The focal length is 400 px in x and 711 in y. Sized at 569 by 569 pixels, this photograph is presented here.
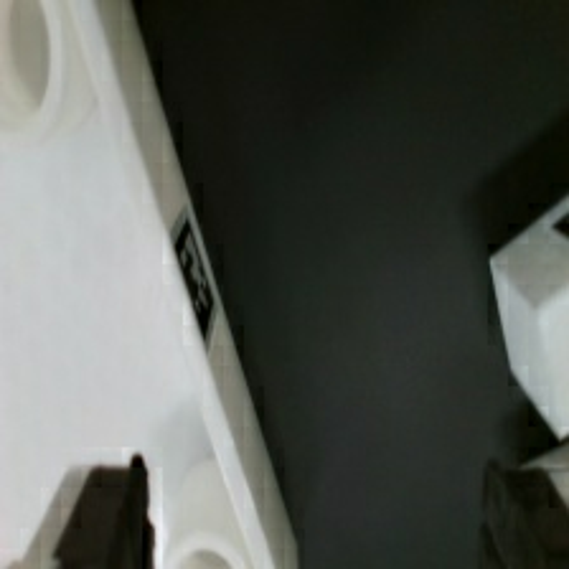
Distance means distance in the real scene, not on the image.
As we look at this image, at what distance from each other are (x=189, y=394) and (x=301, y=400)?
4.4cm

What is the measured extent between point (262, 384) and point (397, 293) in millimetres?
56

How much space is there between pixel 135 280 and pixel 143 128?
0.039 meters

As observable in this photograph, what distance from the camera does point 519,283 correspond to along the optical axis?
0.450 ft

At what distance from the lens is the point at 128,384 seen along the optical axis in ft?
0.502

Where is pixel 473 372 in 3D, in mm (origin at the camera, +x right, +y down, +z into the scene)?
(75, 21, 162)

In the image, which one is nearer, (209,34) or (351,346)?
(209,34)

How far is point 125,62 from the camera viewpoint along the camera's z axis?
4.70 inches

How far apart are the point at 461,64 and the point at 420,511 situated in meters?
0.104

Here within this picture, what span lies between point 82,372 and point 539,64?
0.580ft

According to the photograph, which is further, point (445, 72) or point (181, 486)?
point (181, 486)

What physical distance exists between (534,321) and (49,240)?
164 millimetres

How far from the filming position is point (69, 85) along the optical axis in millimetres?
125

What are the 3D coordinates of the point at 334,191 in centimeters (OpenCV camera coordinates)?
(1.7, -1.8, 14.6)

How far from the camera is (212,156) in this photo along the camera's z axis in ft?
0.463

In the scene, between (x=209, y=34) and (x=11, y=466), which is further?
(x=11, y=466)

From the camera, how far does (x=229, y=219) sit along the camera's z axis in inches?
5.73

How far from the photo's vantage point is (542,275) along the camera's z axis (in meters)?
0.133

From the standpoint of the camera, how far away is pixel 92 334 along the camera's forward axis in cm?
14.8

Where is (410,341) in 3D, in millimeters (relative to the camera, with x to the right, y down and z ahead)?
(48, 14, 158)

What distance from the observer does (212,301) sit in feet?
0.468
